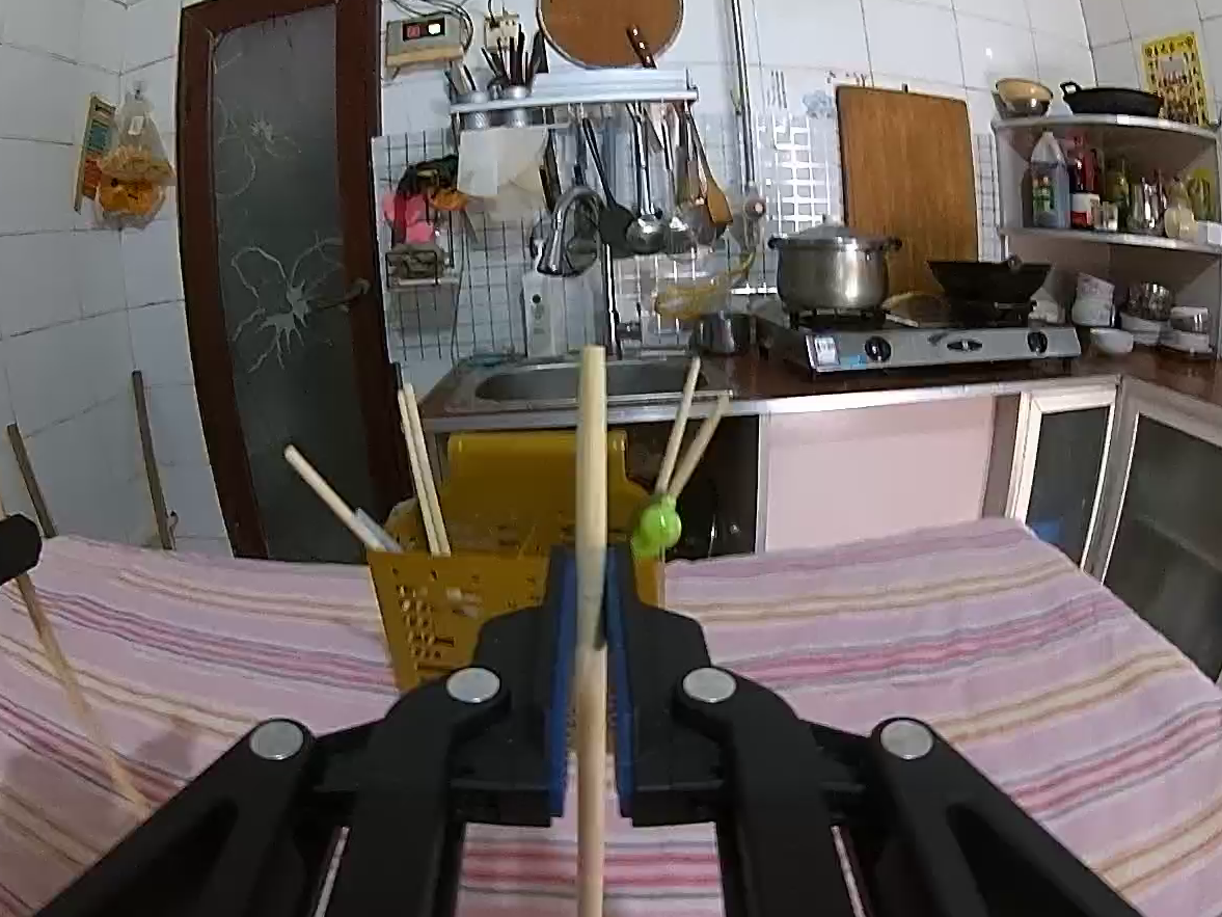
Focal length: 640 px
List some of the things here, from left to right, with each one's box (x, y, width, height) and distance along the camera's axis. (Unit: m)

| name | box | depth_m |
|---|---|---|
| yellow plastic basket | [368, 431, 293, 260] | 0.375 |
| metal sink | [470, 357, 237, 49] | 1.288 |
| metal ladle | [624, 111, 42, 144] | 1.421 |
| green plastic toy | [630, 495, 52, 64] | 0.282 |
| metal ladle | [654, 126, 45, 128] | 1.487 |
| gas stove | [754, 302, 327, 74] | 1.123 |
| silver cooking pot | [769, 222, 133, 91] | 1.190 |
| wooden cutting board | [836, 86, 143, 208] | 1.506 |
| black wok | [928, 259, 123, 46] | 1.172 |

